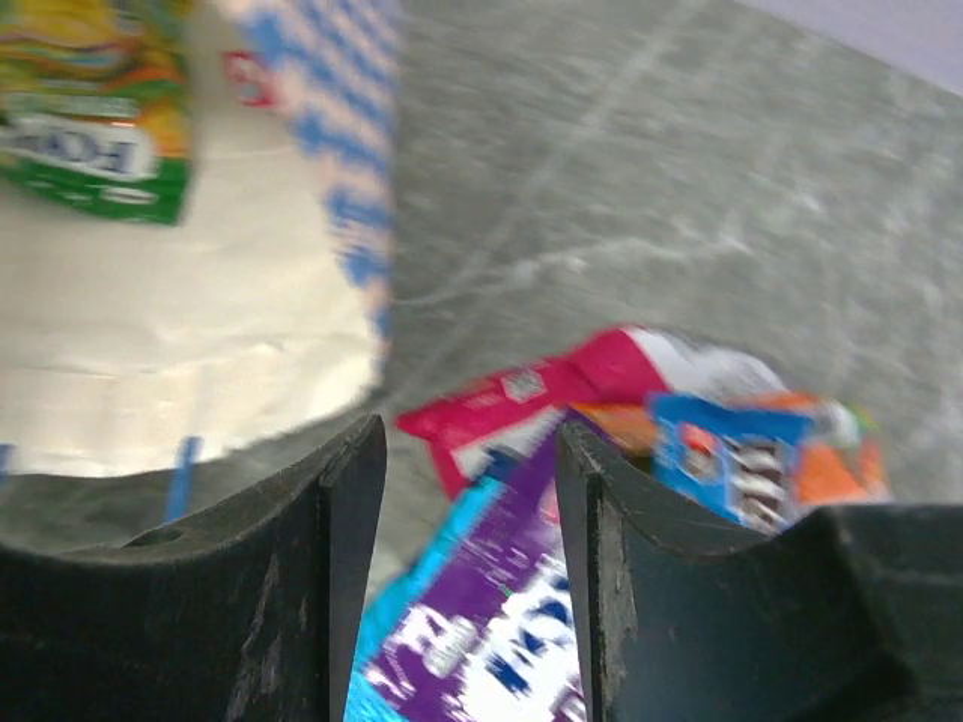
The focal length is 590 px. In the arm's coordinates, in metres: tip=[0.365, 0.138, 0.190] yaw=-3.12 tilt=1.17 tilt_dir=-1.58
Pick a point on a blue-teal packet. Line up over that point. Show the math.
Blue-teal packet: at (727, 458)
Going straight down, the gripper lands at: (462, 474)
Gap right in the picture ≈ 0.092 m
Gap up in the picture ≈ -0.001 m
Picture right, in the arm's axes = (cos(yaw), sin(yaw)) = (cos(-3.12), sin(-3.12)) = (-1.000, -0.022)
Picture up, in the arm's axes = (-sin(yaw), cos(yaw)) = (0.022, -1.000)
Move = gap right × picture right + gap up × picture up = 0.092 × (-1.000, -0.022) + (-0.001) × (0.022, -1.000) = (-0.092, -0.001) m
New position = tip + move = (0.365, 0.138) + (-0.092, -0.001) = (0.273, 0.137) m
Length of the move = √((-0.092)² + (-0.001)²) = 0.092 m
Lined up before moving (within 0.02 m)? 0.092 ≥ 0.02, so no
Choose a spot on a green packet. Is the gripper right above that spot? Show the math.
Green packet: at (95, 94)
Going straight down, the gripper lands at: (462, 474)
Gap right in the picture ≈ -0.212 m
Gap up in the picture ≈ 0.209 m
Picture right, in the arm's axes = (cos(yaw), sin(yaw)) = (cos(-3.12), sin(-3.12)) = (-1.000, -0.022)
Picture up, in the arm's axes = (-sin(yaw), cos(yaw)) = (0.022, -1.000)
Move = gap right × picture right + gap up × picture up = -0.212 × (-1.000, -0.022) + 0.209 × (0.022, -1.000) = (0.217, -0.204) m
New position = tip + move = (0.365, 0.138) + (0.217, -0.204) = (0.582, -0.066) m
Length of the move = √(0.217² + (-0.204)²) = 0.298 m
Lined up (within 0.02 m)? 0.298 ≥ 0.02, so no
